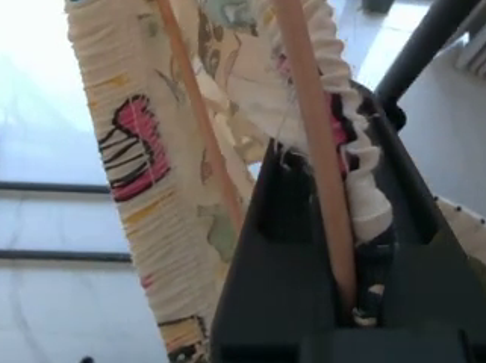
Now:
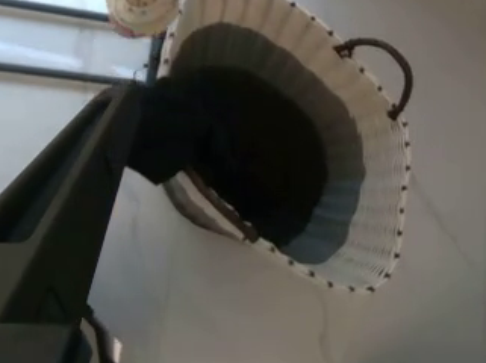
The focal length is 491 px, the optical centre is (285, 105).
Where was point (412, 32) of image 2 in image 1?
out of view
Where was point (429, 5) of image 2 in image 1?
out of view
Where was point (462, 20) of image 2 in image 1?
out of view
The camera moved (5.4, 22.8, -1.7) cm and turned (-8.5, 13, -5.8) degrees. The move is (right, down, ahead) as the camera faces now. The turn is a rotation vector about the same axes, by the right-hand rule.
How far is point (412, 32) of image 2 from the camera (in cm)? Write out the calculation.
In image 1: out of view, so can't triangulate
Depth by eye: about 147.1 cm
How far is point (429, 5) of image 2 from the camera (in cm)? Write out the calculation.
In image 1: out of view, so can't triangulate
Depth by eye: about 150.1 cm
